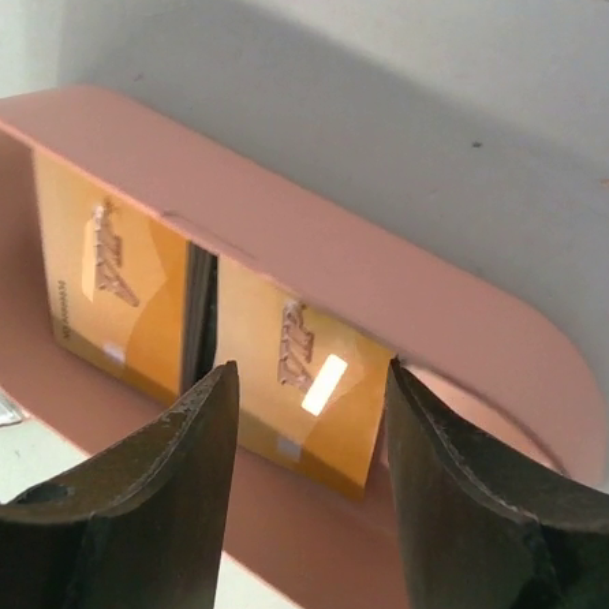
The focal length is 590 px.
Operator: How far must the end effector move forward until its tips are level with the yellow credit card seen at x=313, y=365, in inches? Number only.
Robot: 0.3
